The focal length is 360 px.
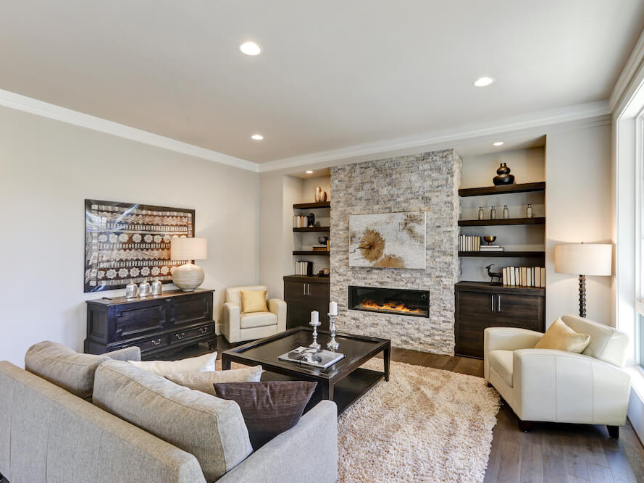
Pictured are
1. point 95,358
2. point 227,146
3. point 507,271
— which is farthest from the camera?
point 227,146

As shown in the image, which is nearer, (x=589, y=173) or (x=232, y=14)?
(x=232, y=14)

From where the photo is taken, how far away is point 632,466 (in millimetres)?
2112

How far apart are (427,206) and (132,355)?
11.8 ft

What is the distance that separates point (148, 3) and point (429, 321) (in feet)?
13.6

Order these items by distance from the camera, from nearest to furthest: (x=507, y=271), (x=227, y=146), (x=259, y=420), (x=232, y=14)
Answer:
(x=259, y=420), (x=232, y=14), (x=507, y=271), (x=227, y=146)

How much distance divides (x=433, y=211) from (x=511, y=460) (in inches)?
114

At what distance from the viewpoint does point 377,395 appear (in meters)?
3.12

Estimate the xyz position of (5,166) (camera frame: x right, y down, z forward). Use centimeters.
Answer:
(-290, -69, 339)

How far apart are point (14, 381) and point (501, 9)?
11.0ft

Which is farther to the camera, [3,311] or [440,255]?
[440,255]

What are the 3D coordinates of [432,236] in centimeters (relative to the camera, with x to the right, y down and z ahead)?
(141, -7, 450)

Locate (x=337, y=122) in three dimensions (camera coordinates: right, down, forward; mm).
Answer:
(186, -1364, 4082)

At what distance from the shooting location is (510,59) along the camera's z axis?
2694 mm

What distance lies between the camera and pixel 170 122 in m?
4.07

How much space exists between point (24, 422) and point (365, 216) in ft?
13.2

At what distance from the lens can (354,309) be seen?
5.14 metres

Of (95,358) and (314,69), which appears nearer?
(95,358)

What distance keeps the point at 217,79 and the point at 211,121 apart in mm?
1068

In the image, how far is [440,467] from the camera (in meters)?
2.12

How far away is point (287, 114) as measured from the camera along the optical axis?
386 centimetres

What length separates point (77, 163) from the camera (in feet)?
12.7

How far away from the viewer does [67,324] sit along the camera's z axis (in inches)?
150
